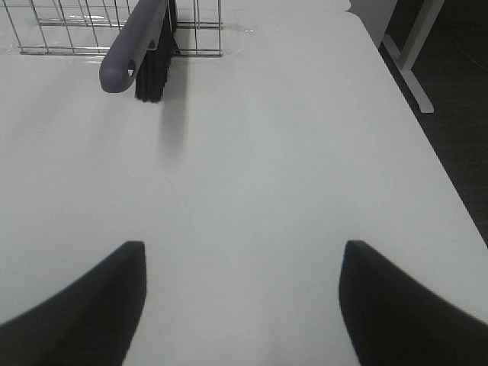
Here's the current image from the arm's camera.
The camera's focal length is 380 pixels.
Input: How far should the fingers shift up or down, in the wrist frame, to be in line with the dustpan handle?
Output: 60 millimeters up
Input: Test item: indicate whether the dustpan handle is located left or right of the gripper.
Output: left
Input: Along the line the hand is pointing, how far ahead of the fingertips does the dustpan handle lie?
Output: 313 millimeters
